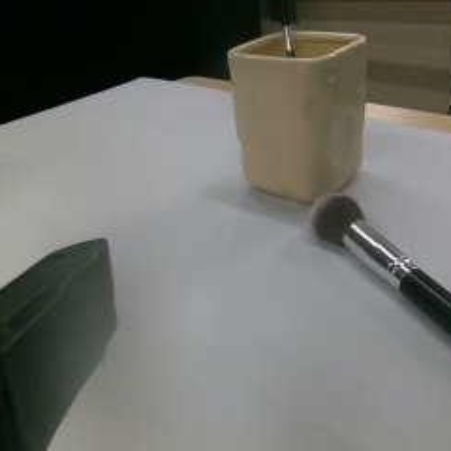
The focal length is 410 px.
**Question:** 0.06 m wide hole, the cup pass or not
Write 1 for yes and 0 for no.
**Answer:** 0

**Question:** Can you measure the cup at pixel (297,113) to the brush at pixel (425,297) (meters)? Tell me briefly.
**Answer:** Roughly 0.140 m.

**Question:** how long the cup is (meters)? Tell me briefly.
**Answer:** around 0.137 m

